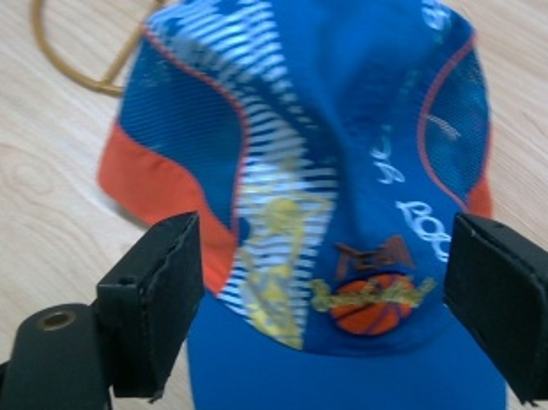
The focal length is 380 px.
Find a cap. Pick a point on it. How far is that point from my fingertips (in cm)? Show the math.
Where the fingertips would meet: at (321, 241), depth ~ 11.2 cm
Cap: at (315, 177), depth ~ 14.0 cm
Ahead = object depth - fingertip depth = 14.0 - 11.2 = 2.8 cm
Right of the fingertips ~ 0.0 cm
Down from the fingertips ~ -2.1 cm
Distance = sqrt(ahead**2 + right**2 + down**2) = sqrt(2.8**2 + 0.0**2 + (-2.1)**2) = 3.5 cm
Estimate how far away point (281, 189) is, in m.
0.145
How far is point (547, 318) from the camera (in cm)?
6.6
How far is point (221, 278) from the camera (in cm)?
16.5
